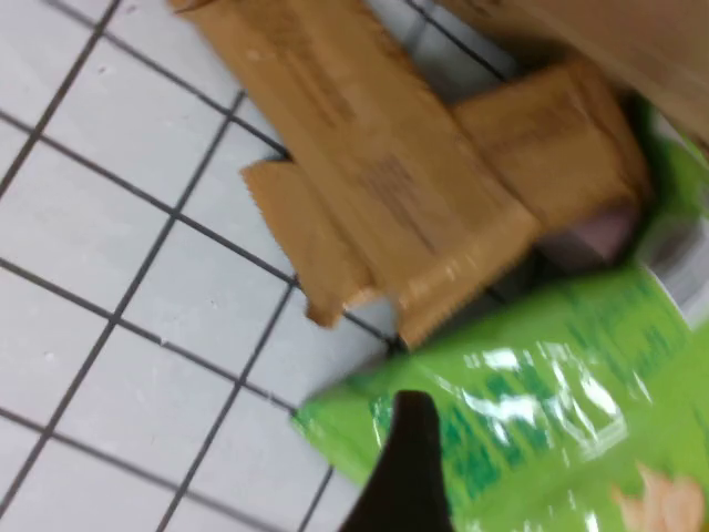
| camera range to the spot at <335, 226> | 26 centimeters. |
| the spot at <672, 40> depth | 24 centimeters. |
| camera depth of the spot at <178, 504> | 25 centimeters. |
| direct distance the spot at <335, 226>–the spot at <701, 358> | 14 centimeters. |
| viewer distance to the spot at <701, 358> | 24 centimeters. |
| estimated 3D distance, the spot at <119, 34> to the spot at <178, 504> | 17 centimeters. |
